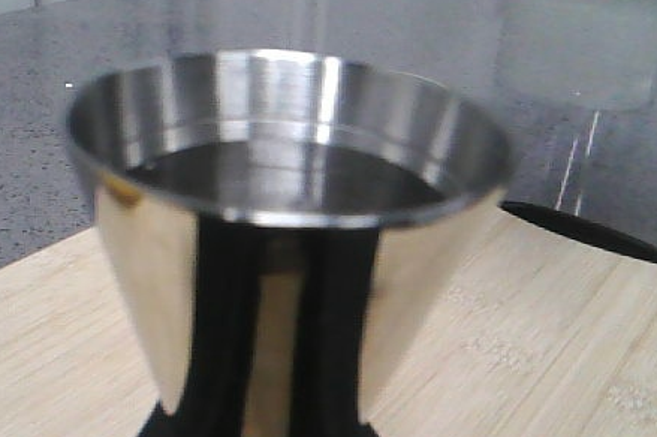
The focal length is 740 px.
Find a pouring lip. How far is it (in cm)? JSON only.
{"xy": [89, 165], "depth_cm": 6.6}
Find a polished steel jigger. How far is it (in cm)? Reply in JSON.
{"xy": [292, 199], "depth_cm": 9.6}
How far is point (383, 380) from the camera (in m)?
0.082
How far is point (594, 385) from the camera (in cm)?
21.6
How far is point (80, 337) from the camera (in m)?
0.227
